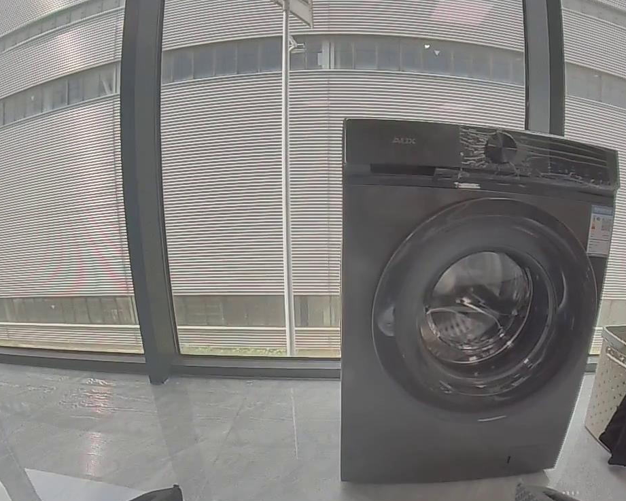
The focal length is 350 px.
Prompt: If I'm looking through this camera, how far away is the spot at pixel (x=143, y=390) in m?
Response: 1.24

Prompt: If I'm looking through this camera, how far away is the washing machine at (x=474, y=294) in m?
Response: 0.72

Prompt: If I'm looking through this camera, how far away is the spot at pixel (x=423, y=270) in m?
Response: 0.63

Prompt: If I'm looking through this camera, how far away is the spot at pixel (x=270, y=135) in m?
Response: 1.30

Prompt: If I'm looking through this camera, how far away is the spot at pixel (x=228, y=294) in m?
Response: 1.40

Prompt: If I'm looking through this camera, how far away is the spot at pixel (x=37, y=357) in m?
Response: 1.44

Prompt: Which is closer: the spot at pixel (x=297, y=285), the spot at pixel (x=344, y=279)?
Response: spot at pixel (x=344, y=279)

